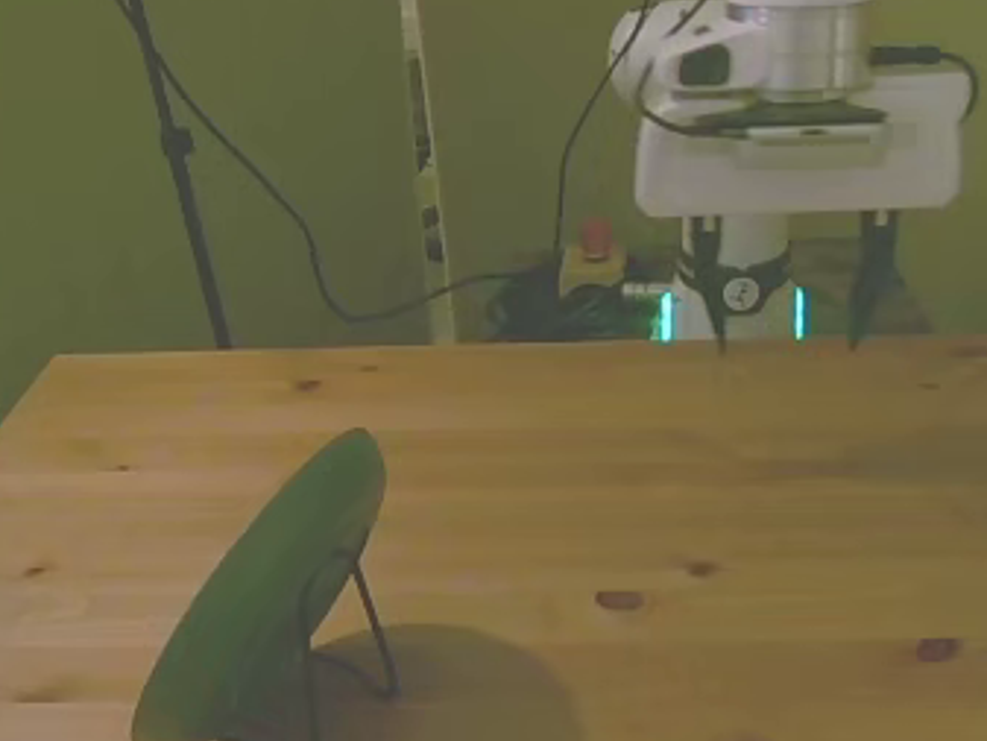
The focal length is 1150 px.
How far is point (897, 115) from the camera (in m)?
0.679
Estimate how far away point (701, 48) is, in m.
0.659
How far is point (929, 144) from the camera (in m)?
0.686
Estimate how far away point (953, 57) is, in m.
0.676
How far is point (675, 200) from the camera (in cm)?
71.0
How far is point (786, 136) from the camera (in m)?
0.691
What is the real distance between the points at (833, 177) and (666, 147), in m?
0.104
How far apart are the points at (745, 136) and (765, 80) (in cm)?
4.5
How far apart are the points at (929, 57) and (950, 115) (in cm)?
3.6
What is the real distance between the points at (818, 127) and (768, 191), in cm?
4.7
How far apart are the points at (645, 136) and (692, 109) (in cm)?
3.2
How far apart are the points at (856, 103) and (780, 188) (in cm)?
6.5
